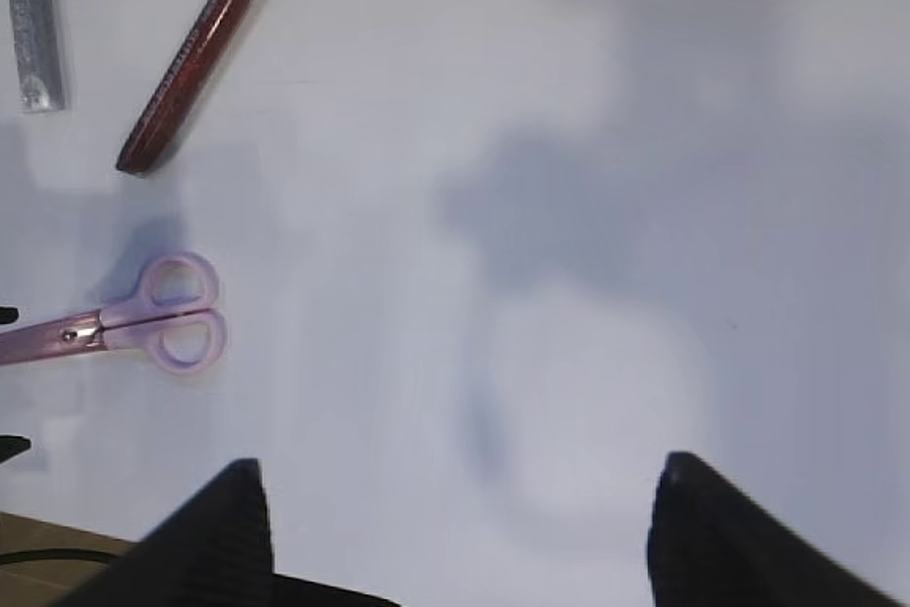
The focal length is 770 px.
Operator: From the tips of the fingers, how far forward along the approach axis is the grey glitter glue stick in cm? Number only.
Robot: 27.4
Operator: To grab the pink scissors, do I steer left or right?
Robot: left
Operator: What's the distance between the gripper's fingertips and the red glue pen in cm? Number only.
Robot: 27.2
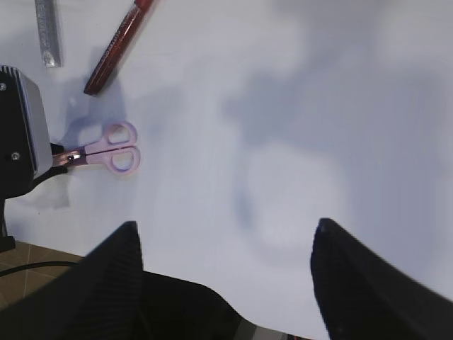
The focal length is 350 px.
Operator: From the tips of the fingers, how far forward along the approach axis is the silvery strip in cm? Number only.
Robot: 27.8
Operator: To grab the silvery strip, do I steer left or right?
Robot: left
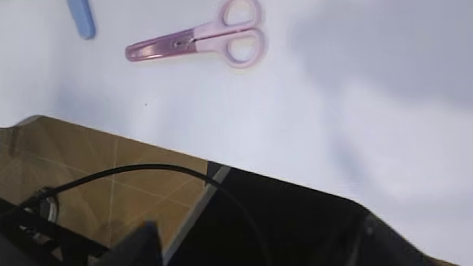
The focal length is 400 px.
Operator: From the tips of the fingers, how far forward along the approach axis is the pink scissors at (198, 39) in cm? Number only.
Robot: 22.0
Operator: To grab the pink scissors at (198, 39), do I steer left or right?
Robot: left
